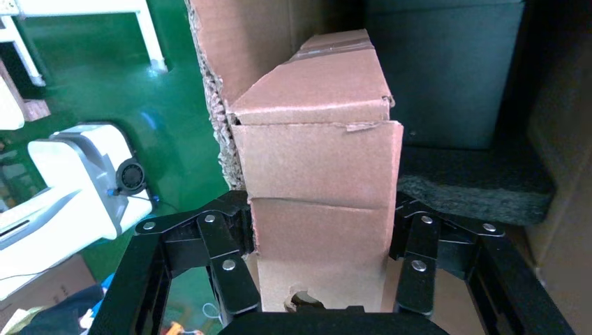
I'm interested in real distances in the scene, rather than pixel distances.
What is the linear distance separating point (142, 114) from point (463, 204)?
1636mm

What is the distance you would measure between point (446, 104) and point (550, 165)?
0.129 metres

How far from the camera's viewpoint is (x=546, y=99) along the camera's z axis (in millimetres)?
361

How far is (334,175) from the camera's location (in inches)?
4.48

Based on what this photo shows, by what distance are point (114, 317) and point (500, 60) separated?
0.405 metres

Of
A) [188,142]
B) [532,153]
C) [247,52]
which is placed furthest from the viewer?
[188,142]

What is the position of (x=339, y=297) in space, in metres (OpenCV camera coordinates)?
(0.020, 0.058, 0.140)

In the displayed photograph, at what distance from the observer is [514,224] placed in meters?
0.335

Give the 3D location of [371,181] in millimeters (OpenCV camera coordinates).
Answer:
(27, 4, 111)

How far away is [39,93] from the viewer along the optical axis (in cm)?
184.6

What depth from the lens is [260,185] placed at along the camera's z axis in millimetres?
123

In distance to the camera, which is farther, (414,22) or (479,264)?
(414,22)

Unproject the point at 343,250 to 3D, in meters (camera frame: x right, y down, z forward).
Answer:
(0.020, 0.034, 0.128)

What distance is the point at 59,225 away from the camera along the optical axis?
57.39 inches

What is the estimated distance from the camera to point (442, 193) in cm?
34.9

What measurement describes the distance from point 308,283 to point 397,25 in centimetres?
32.4

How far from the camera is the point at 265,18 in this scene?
0.933 ft

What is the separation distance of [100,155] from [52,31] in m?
0.669

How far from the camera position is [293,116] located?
10.8 cm

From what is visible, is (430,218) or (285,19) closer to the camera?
(430,218)

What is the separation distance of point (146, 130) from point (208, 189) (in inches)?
18.14

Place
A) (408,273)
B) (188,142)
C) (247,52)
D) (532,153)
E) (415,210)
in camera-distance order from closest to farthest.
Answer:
(408,273), (415,210), (247,52), (532,153), (188,142)

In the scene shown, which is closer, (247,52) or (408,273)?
(408,273)
